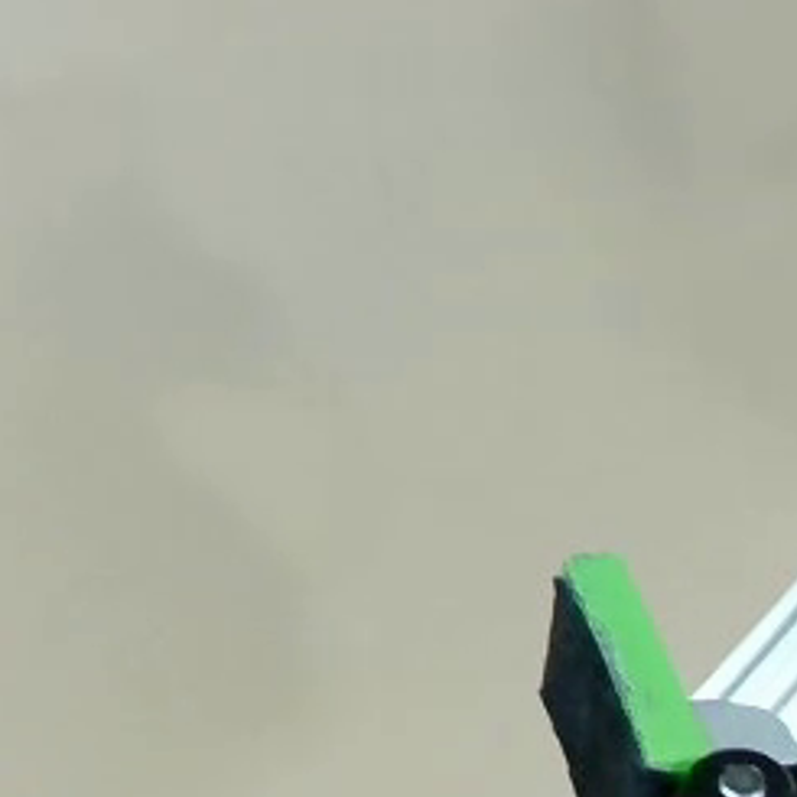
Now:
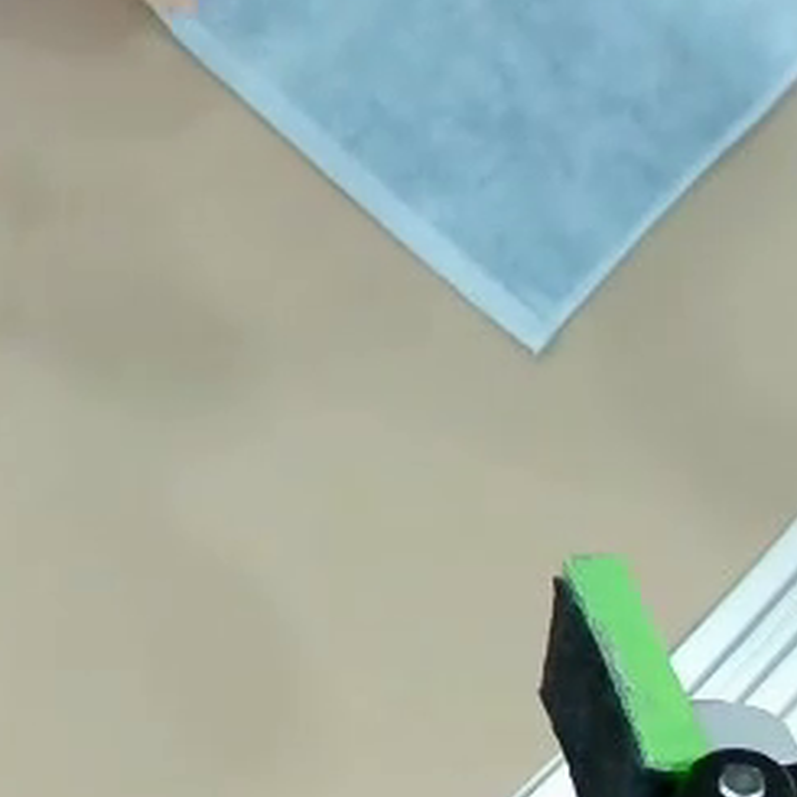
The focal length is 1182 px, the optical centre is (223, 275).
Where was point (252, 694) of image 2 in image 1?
[228, 735]
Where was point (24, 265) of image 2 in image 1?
out of view
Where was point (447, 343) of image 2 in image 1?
[448, 300]
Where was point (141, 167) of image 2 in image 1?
[65, 97]
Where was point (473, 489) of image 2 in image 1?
[486, 479]
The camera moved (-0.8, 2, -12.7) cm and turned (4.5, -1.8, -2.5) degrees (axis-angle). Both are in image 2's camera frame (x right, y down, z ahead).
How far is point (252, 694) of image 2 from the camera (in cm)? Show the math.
Same point in image 1: (228, 735)
Lens distortion: too large to triangulate
Depth ≈ 61.9 cm
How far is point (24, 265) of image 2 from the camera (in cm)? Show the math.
Same point in image 1: out of view, so can't triangulate
Depth ≈ 71.4 cm
